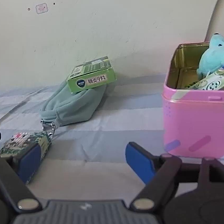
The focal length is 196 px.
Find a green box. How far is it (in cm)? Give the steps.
Position in the image: (91, 77)
Edges: (67, 82), (112, 68)
Apparent span = sqrt((112 - 67)^2 + (82 - 68)^2) = 47 px
True span ≈ 7.9 cm
Distance from the camera = focal length * true span / apparent span = 196 * 7.9 / 47 = 32.9 cm
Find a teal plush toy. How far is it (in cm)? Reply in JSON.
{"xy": [215, 54], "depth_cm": 23.7}
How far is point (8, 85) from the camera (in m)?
0.61
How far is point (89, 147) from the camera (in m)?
0.23
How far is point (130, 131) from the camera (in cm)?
24.6
